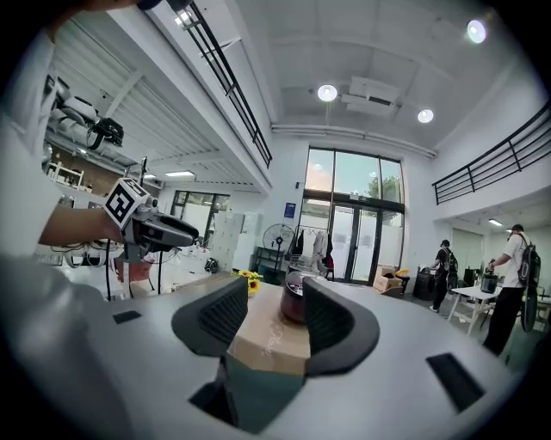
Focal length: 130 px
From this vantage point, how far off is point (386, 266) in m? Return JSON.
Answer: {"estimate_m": 3.17}
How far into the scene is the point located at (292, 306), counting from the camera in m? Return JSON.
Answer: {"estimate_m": 0.56}
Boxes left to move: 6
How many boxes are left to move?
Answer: 6 boxes
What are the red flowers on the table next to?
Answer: The flowers are yellow, not red, and they are next to a cardboard box.
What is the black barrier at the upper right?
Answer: A balcony railing.
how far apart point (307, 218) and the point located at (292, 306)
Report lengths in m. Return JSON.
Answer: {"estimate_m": 3.57}
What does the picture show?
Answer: A fisheye view from a gripper with two dark jaws in front of a cardboard box, in a bright, high-ceilinged room with people in the background.
